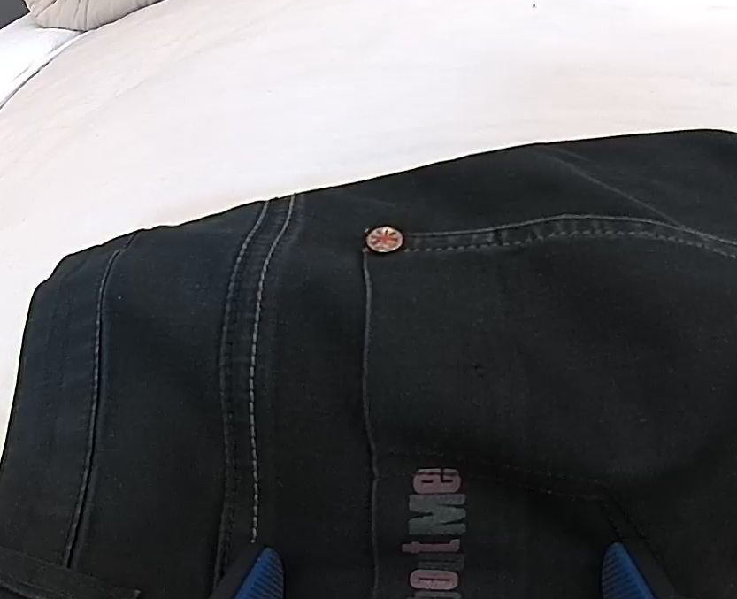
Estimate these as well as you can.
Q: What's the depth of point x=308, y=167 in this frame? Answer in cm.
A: 25.9
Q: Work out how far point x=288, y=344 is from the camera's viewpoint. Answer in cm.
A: 15.1
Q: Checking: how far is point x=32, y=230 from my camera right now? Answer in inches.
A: 12.6
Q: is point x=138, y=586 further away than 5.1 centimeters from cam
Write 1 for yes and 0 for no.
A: 1
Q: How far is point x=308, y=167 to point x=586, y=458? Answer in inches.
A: 7.6
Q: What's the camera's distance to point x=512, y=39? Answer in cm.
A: 33.5
